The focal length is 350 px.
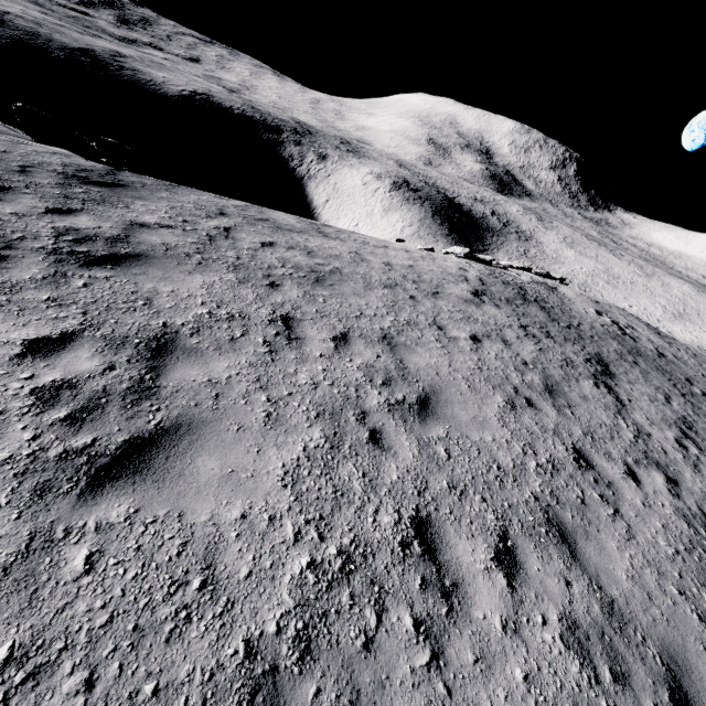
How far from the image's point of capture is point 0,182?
6738mm

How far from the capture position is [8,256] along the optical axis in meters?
5.09

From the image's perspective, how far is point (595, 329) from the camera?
14.6m

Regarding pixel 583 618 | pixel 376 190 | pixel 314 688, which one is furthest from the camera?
pixel 376 190

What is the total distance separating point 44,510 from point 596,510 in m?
6.62

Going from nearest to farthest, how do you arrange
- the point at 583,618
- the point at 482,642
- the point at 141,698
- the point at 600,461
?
the point at 141,698
the point at 482,642
the point at 583,618
the point at 600,461

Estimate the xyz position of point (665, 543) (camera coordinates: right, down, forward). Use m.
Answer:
(4.61, 2.80, 5.20)

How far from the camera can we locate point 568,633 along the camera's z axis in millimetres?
3539

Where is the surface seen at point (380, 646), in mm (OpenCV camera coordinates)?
(220, 2389, 2869)

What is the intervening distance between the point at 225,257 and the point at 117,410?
4.71m

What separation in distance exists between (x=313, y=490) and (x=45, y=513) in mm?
2259

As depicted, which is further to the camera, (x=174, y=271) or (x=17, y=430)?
(x=174, y=271)

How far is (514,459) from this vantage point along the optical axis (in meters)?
5.52

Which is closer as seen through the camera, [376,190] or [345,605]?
[345,605]

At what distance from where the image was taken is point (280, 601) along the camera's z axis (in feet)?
9.43

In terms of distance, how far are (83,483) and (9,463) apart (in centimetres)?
60

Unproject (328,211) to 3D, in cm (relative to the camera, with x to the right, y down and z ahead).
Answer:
(-543, -3102, 7725)

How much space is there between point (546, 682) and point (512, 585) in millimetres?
774

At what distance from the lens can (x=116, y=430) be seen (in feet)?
11.6

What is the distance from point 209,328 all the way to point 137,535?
3184 millimetres

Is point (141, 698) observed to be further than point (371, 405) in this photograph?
No

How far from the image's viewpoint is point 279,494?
362 cm

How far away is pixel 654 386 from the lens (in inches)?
439
